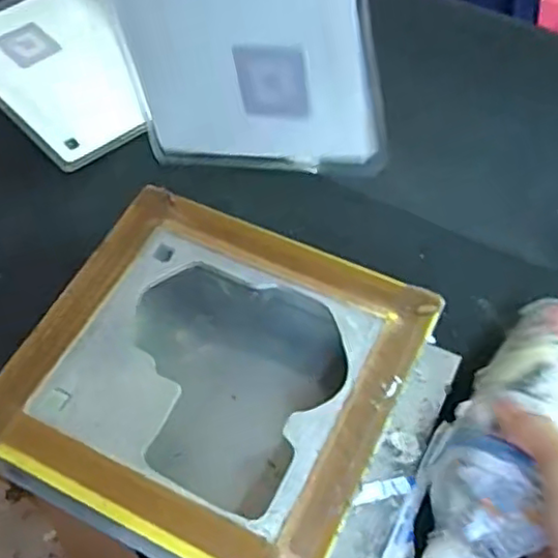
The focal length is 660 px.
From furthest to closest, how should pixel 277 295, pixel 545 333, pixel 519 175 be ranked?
pixel 519 175 → pixel 277 295 → pixel 545 333

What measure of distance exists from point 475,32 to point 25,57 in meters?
0.379

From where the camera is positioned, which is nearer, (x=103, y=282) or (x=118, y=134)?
(x=103, y=282)

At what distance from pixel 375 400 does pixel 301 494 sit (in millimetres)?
66

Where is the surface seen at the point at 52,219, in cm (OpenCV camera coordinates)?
(-17.7, -4.5, 51.2)

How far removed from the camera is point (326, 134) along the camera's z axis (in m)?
0.370

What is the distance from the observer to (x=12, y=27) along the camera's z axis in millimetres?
555

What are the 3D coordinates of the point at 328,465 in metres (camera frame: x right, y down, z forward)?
(0.026, 0.098, 0.340)

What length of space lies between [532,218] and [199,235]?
246 mm

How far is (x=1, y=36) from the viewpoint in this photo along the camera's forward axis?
544 millimetres

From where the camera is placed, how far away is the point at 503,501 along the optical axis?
319mm

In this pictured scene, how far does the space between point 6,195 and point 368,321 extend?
1.040 ft

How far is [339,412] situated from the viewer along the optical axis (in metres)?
0.358

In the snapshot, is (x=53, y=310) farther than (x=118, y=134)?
No

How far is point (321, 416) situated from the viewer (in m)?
0.357

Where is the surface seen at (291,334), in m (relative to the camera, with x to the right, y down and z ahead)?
(0.008, 0.038, 0.445)

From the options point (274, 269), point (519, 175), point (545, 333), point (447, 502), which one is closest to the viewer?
point (447, 502)

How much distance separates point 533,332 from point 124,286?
0.242m

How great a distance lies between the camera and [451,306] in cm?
45.9

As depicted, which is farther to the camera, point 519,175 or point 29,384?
point 519,175

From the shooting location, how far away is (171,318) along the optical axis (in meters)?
0.460

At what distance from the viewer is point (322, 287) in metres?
0.406
